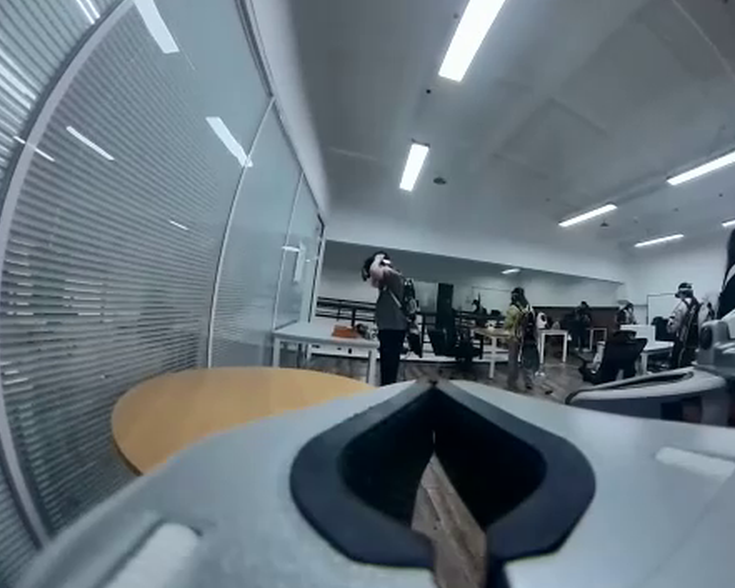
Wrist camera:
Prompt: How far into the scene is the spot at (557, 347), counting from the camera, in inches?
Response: 197.9 inches

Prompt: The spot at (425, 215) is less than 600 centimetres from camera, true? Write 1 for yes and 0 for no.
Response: 1

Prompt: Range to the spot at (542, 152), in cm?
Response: 296.3 centimetres

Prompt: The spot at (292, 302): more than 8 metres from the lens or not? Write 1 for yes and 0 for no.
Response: 0

